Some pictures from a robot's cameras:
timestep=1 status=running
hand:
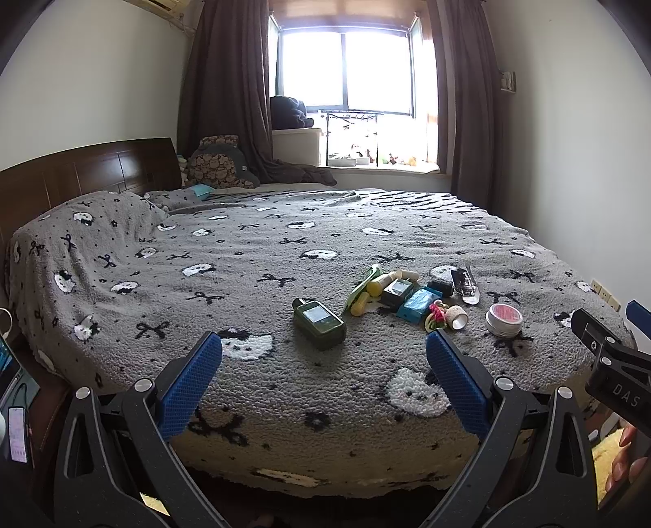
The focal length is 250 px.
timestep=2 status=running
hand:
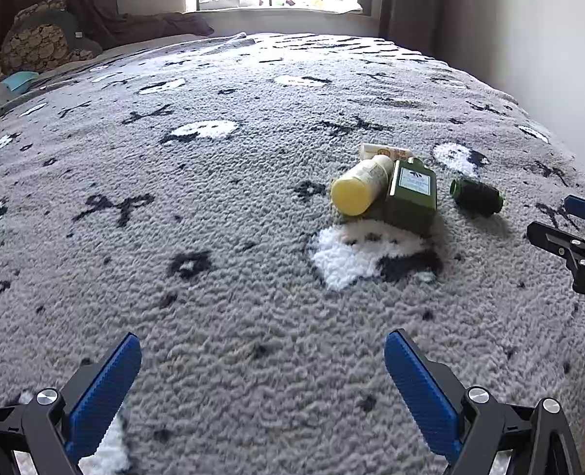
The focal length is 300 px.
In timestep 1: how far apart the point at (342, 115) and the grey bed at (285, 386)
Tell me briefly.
roughly 2294 mm

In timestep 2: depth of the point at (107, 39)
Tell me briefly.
Depth: 1024 mm.

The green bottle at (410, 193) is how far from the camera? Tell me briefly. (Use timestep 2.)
About 214 mm.

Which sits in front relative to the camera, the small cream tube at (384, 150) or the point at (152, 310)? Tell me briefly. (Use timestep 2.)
The closer one is the point at (152, 310).

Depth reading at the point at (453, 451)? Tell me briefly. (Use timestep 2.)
That's 54 mm.

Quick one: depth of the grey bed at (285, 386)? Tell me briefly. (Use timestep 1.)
Roughly 277 mm.

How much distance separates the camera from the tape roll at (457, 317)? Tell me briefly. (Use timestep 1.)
It's 351 mm away.

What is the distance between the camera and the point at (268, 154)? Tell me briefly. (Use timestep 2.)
289 mm.

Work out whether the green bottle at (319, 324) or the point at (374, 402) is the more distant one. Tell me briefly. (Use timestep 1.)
The green bottle at (319, 324) is further.

